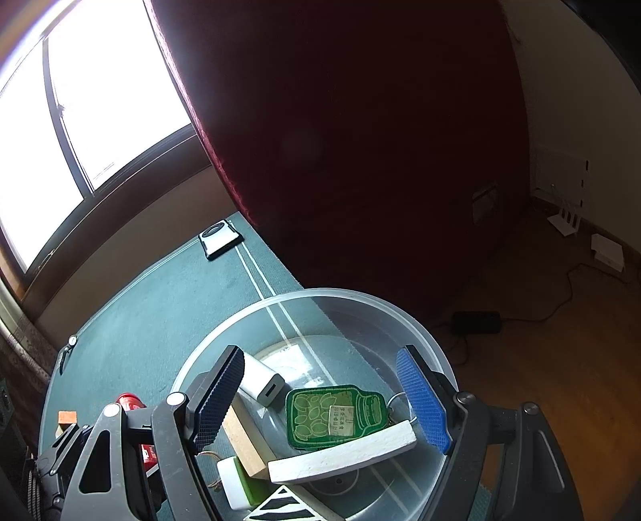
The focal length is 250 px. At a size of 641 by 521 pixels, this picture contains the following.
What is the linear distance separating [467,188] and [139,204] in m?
1.103

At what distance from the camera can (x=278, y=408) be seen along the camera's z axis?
17.6 cm

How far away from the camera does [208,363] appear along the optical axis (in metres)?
0.203

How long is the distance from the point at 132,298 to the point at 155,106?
640 mm

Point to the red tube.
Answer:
(130, 400)

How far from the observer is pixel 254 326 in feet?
0.757

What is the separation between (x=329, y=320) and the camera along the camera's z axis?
0.230 meters

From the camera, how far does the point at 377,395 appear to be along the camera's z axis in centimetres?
14.4

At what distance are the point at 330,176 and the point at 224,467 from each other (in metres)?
0.540

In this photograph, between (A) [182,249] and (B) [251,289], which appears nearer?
(B) [251,289]

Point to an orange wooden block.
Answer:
[67,417]

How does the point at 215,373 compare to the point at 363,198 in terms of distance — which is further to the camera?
the point at 363,198

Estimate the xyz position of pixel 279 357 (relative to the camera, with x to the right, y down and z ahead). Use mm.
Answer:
(-39, 69, 216)

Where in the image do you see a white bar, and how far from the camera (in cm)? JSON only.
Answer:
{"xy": [345, 457], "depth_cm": 11.2}

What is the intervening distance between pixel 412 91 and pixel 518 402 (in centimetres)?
103.5

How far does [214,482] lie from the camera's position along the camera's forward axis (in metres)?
0.134

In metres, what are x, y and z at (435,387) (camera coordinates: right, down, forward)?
(0.041, 0.039, 0.078)

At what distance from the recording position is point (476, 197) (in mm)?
806

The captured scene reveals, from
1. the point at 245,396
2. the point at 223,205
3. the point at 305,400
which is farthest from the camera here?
the point at 223,205

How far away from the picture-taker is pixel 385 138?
53.1 cm
